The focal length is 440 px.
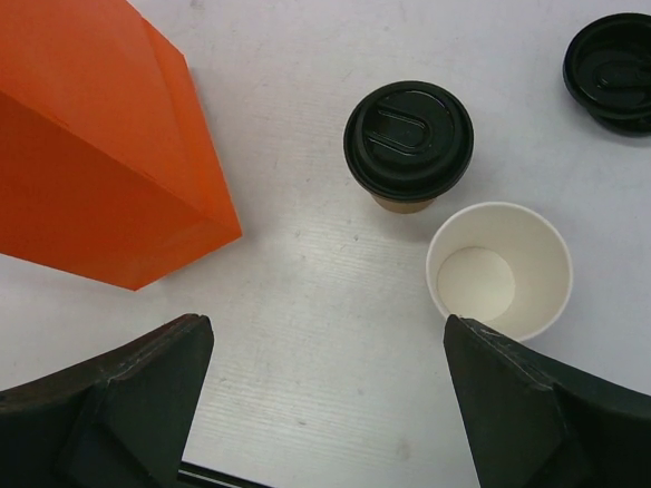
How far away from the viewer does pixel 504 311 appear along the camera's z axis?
340 mm

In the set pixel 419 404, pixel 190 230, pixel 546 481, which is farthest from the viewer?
pixel 419 404

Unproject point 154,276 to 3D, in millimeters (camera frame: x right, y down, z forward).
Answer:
(-147, 28, 376)

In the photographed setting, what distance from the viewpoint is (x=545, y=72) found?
0.392 m

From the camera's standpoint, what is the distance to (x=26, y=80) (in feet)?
0.644

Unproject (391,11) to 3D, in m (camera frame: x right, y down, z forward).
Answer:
(0.064, -0.226, 0.427)

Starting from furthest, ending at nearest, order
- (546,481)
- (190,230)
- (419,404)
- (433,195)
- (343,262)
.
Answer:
1. (343,262)
2. (419,404)
3. (190,230)
4. (433,195)
5. (546,481)

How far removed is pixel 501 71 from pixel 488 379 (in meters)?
0.367

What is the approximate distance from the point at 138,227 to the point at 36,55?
12.1cm

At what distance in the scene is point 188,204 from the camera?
0.302m

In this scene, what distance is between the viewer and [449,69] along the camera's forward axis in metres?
0.407

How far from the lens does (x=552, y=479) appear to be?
7.8cm

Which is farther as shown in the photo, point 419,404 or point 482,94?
point 482,94

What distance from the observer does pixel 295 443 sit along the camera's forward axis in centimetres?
36.7

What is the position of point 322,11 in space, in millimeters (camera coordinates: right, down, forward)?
(-3, -232, 438)

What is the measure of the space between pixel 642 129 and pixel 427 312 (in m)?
0.225

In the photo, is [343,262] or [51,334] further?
[51,334]

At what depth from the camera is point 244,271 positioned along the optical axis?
0.401 m

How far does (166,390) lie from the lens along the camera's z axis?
0.364 feet

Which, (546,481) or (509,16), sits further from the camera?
(509,16)

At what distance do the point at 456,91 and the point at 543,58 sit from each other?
8.3 cm

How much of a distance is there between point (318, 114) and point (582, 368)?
0.316m

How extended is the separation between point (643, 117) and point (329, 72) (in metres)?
0.269
